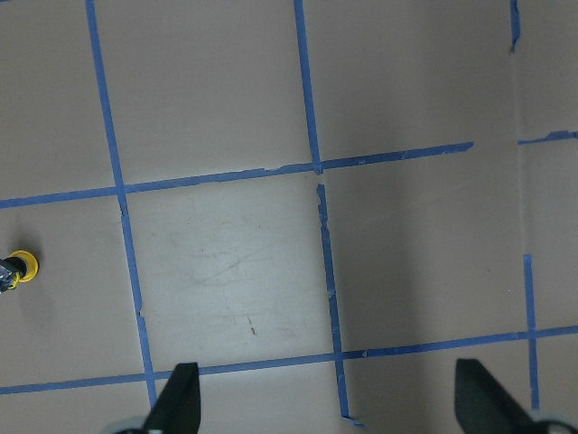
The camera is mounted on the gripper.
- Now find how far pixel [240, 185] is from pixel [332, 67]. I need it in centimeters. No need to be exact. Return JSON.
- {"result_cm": 18}
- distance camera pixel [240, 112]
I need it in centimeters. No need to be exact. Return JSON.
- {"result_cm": 50}
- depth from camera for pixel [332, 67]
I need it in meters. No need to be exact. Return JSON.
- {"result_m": 0.49}
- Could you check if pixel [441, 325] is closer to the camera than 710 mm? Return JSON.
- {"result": true}
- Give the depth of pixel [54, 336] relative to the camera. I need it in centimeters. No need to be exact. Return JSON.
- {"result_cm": 53}
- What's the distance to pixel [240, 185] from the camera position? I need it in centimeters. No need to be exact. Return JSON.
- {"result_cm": 51}
